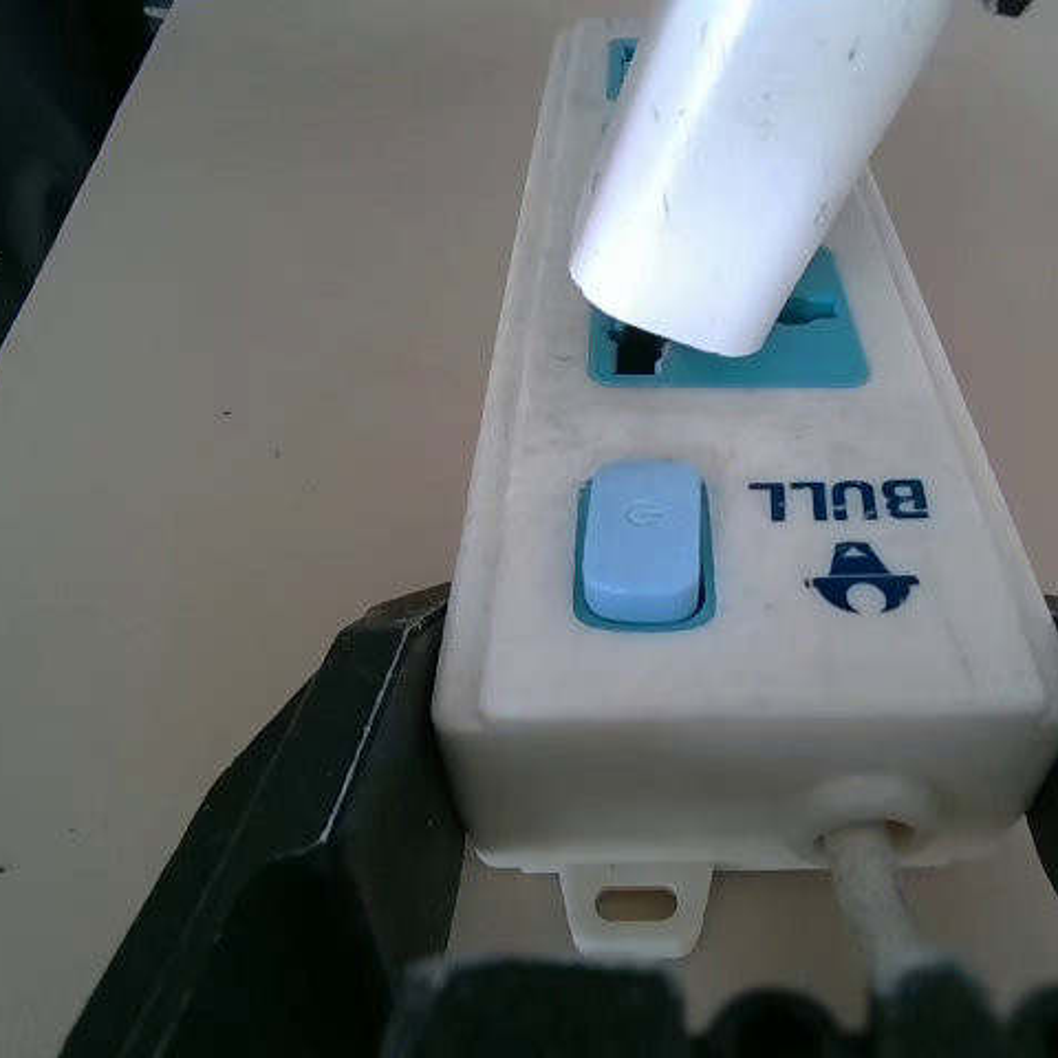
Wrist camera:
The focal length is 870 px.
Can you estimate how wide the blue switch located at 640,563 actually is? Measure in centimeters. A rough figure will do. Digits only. 1
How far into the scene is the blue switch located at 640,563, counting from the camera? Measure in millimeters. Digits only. 75
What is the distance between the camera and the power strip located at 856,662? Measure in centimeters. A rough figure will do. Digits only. 7
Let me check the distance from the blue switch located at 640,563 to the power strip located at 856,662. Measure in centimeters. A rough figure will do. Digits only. 2
